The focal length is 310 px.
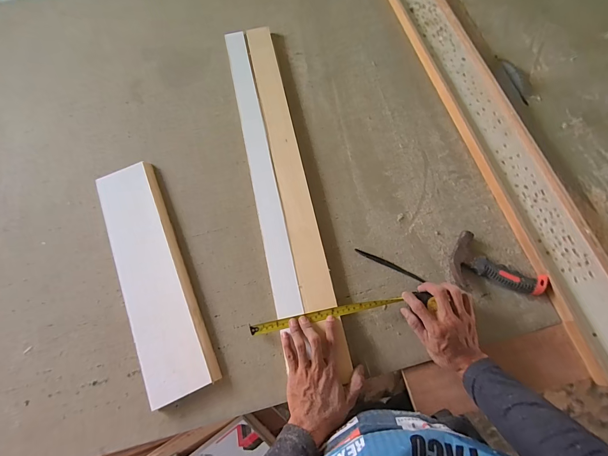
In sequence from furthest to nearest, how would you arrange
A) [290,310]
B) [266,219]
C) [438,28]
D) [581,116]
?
[438,28], [581,116], [266,219], [290,310]

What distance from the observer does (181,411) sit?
0.533 meters

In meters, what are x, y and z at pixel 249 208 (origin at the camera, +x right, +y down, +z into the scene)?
(-0.115, -0.040, 0.656)

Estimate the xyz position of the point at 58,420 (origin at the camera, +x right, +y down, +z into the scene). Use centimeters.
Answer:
(-42.3, 33.1, 53.9)

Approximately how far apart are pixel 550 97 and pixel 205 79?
31.95 inches

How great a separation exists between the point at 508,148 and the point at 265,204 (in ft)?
1.703

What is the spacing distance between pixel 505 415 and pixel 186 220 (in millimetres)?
629

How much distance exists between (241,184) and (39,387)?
51.9 cm

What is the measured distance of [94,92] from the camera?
77.1 centimetres

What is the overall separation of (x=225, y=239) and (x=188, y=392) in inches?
11.01

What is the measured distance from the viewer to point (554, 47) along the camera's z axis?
0.756 meters

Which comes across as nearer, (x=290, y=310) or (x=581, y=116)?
(x=290, y=310)

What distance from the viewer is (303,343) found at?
513 millimetres

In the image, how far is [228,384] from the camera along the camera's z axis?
54.6 centimetres

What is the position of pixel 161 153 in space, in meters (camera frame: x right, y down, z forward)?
(-0.327, -0.170, 0.717)

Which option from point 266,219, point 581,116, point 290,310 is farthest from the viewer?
point 581,116

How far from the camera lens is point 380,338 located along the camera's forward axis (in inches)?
21.89

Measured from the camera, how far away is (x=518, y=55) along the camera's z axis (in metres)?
0.766

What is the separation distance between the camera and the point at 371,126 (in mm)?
716

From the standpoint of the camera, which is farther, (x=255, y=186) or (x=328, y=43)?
(x=328, y=43)

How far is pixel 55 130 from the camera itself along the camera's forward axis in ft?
2.416

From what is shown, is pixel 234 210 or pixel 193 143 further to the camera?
pixel 193 143

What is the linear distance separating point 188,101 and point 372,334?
26.49 inches
